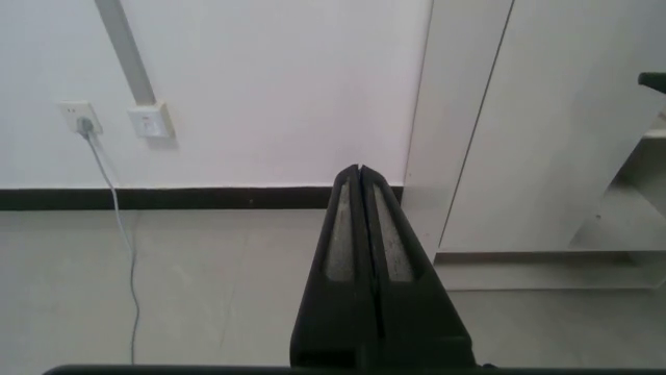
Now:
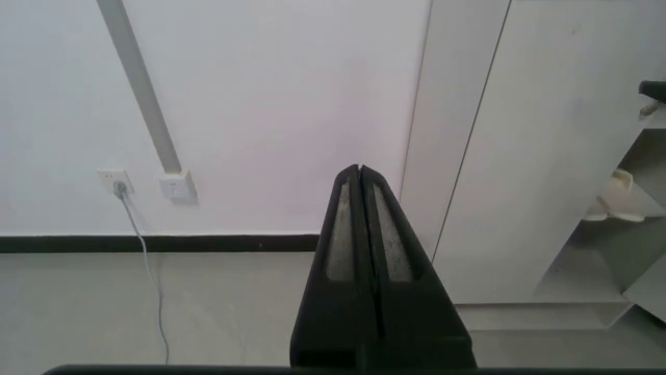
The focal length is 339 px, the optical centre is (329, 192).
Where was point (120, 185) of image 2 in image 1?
[85, 123]
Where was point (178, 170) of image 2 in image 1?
[152, 101]
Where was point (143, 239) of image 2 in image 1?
[115, 192]
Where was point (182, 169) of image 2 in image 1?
[157, 100]
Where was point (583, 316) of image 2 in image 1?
[623, 275]
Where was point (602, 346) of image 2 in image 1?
[649, 309]
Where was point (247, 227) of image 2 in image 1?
[234, 178]
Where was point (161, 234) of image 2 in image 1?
[137, 187]
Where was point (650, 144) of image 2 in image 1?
out of view
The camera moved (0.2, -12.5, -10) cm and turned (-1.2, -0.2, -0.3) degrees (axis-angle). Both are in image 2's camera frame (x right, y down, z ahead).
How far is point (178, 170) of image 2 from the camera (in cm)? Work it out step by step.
Match in image 1: (152, 101)
Lens distortion: small
With the camera's turn undone = (152, 101) rotated by (1.2, 0.2, 0.3) degrees = (153, 93)
Disparity in y = 93 - 170 = -77 px
Pixels from centre = 93 - 192 = -99 px
Depth = (focal length * move down - pixels from centre * move ahead) / disparity = (339 * (-12.5) - (-99) * (-10)) / (-77) = (-4237.5 - 990) / (-77) = -5227.5 / (-77) = 67.9 cm
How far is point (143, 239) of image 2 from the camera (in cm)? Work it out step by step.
Match in image 1: (115, 192)
Lens distortion: small
With the camera's turn undone = (115, 192) rotated by (1.2, 0.2, 0.3) degrees = (117, 184)
Disparity in y = 184 - 239 = -55 px
Pixels from centre = 184 - 192 = -8 px
Depth = (focal length * move down - pixels from centre * move ahead) / disparity = (339 * (-12.5) - (-8) * (-10)) / (-55) = (-4237.5 - 80) / (-55) = -4317.5 / (-55) = 78.5 cm
